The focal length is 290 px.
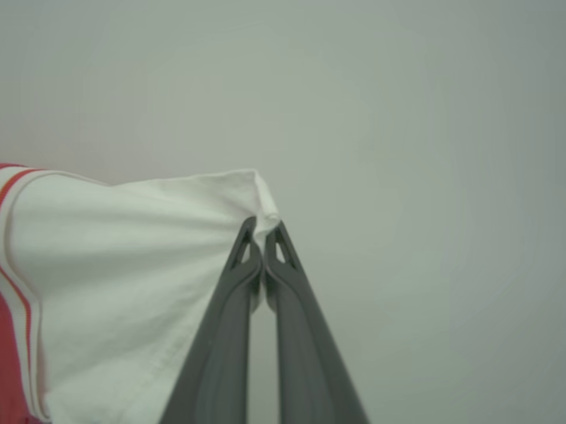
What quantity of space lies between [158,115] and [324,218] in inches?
7.89

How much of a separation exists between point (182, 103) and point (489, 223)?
0.34 m

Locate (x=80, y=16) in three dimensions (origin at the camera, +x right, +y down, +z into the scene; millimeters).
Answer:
(-187, -182, 243)

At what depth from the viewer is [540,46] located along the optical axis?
285 millimetres

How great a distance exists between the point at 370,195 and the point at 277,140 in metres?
0.11

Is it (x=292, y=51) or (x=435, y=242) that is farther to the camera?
(x=435, y=242)

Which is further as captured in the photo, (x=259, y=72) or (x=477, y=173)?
(x=477, y=173)

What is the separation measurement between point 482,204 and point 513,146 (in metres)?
0.07

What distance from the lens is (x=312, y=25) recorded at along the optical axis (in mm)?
270

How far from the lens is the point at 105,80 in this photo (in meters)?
0.26

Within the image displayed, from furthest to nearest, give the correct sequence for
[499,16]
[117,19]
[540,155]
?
[540,155] > [499,16] > [117,19]

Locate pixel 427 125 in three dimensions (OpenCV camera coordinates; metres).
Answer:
(0.145, -0.088, 0.301)

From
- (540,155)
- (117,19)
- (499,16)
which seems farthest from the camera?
(540,155)

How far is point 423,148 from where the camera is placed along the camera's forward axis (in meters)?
0.31

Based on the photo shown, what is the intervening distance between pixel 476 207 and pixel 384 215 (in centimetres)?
9.7

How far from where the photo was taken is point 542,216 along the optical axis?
32.2 cm

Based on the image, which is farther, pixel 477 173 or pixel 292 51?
pixel 477 173

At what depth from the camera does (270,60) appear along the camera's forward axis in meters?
0.27

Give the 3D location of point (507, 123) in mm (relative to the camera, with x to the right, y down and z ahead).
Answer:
(227, -89, 302)

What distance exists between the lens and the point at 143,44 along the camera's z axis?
257 mm

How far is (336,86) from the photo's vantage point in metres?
0.29

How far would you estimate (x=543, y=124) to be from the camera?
0.30 meters

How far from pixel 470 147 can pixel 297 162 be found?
178 millimetres
